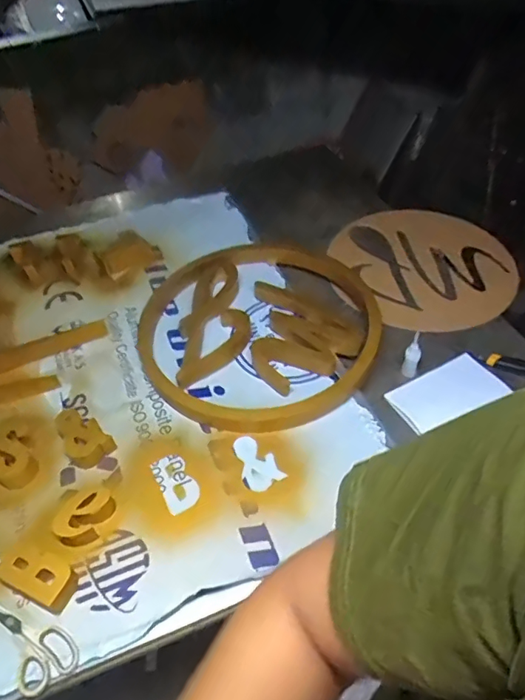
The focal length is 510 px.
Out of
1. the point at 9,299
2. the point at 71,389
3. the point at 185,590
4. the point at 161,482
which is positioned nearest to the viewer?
the point at 185,590

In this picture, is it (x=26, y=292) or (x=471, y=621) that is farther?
(x=26, y=292)

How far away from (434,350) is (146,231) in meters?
0.874

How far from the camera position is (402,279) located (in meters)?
1.206

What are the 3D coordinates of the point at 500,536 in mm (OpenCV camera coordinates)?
(93, 72, 200)

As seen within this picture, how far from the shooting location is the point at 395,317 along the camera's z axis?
1334mm

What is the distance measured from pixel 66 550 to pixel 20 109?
1602mm

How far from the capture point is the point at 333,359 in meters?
0.986

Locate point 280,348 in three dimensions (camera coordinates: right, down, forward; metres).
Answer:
(0.035, -0.002, 0.995)

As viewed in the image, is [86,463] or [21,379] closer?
[86,463]

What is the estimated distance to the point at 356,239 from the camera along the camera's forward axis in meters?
1.270

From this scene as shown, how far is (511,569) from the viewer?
0.640 ft

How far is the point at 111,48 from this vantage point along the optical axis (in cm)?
172.4

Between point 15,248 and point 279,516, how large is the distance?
0.937 metres

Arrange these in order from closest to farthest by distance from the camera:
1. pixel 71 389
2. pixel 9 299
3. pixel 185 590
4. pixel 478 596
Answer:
1. pixel 478 596
2. pixel 185 590
3. pixel 71 389
4. pixel 9 299

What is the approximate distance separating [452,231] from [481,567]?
1.236 metres

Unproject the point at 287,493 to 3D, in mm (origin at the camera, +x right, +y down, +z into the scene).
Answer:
(41, 239, 853)

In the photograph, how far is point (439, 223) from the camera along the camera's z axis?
1.309 metres

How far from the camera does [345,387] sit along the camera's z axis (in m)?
0.965

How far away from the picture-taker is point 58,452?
3.023ft

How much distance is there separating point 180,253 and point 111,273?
0.309 metres

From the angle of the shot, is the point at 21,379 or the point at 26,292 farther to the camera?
the point at 26,292

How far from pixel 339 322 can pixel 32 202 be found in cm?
148.4
